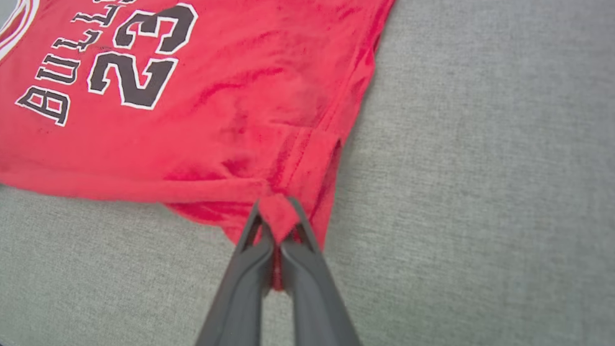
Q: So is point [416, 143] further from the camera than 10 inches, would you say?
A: No.
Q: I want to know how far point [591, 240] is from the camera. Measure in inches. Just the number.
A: 5.6
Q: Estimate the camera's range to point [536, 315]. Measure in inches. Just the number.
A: 5.3
